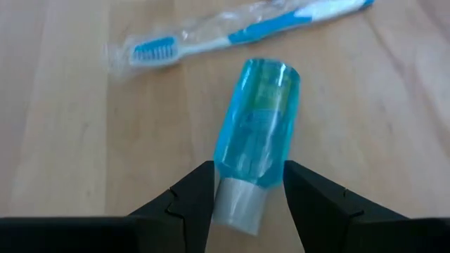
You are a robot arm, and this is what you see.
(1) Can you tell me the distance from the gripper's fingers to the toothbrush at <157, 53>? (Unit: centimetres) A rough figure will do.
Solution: I estimate 9 centimetres.
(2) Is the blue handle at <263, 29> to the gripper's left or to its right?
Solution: The answer is right.
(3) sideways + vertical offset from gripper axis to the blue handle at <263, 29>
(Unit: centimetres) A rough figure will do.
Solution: Move the gripper 1 centimetre to the right and 7 centimetres up.
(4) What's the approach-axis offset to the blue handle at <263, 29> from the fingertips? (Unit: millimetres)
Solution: 67 millimetres or so.
